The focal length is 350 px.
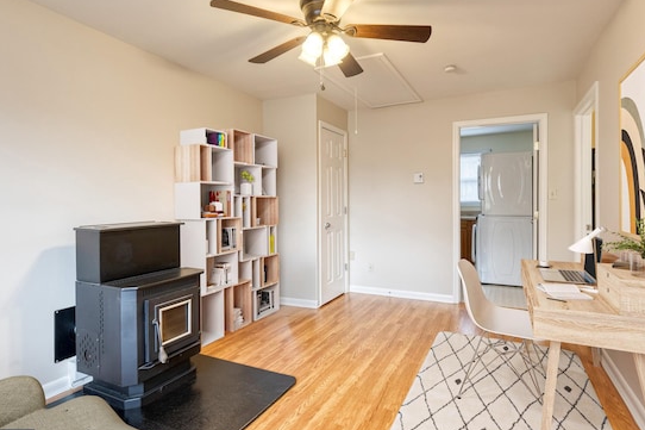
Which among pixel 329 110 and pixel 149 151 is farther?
pixel 329 110

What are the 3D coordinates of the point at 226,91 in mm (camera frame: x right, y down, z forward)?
(-1019, -1328, 3709)

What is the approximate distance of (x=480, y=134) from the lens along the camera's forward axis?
19.4ft

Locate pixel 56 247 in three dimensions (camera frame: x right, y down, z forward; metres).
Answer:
(-1.75, 0.21, 2.36)

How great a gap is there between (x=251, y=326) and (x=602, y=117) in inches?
137

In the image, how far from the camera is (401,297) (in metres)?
4.46

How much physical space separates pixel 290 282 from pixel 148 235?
2.03 m

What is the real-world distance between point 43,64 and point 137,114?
26.2 inches

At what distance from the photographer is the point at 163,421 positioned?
6.75 ft

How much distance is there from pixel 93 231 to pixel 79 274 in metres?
0.33

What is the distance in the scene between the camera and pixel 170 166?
3.12 metres

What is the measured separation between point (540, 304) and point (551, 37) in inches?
82.6

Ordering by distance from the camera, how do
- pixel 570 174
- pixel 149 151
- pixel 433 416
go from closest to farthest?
1. pixel 433 416
2. pixel 149 151
3. pixel 570 174

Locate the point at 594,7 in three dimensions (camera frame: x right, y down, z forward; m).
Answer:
(1.73, -1.32, 2.11)

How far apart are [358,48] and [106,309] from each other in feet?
8.39

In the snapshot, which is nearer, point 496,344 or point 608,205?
point 608,205

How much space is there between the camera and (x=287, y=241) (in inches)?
167

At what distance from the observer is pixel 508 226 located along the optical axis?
4830 millimetres

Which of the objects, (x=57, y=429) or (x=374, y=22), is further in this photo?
(x=374, y=22)

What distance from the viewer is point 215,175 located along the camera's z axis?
3.41m

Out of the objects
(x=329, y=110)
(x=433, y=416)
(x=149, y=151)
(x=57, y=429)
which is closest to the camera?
(x=57, y=429)

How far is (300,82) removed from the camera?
358cm

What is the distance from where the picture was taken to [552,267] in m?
2.50
